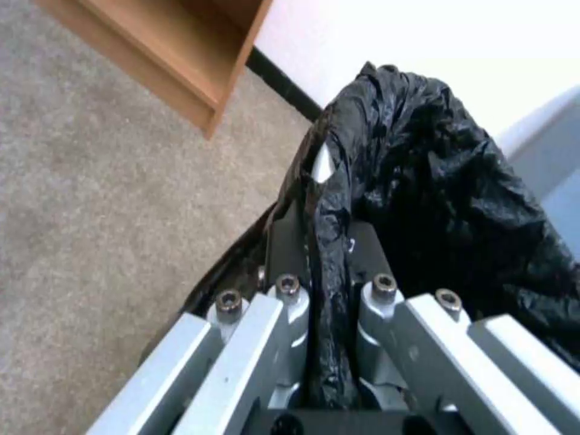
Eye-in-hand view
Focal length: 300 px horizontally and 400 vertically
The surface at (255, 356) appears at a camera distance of 6.6 centimeters.
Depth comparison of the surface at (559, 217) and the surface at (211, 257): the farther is the surface at (559, 217).
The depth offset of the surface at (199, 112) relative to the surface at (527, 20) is -17.9 centimeters.
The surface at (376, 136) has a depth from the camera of 16.1 centimeters.
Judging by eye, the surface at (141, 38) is 51.6 centimeters from the camera.
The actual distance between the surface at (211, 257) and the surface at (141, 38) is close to 31.7 centimeters.
